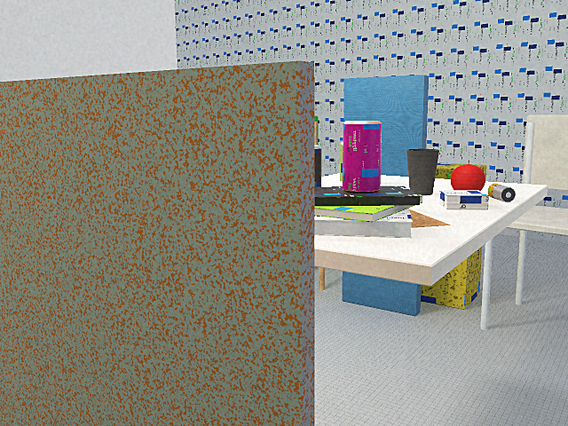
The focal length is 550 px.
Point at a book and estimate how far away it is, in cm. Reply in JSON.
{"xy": [365, 199], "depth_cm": 90.4}
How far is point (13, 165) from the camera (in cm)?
61.3
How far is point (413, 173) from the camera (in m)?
1.26
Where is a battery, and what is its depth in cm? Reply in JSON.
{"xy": [501, 193], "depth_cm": 115.1}
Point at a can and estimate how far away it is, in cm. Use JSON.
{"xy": [361, 156], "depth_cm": 92.0}
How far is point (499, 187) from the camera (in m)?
1.17
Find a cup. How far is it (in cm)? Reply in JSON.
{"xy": [422, 169], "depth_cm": 124.6}
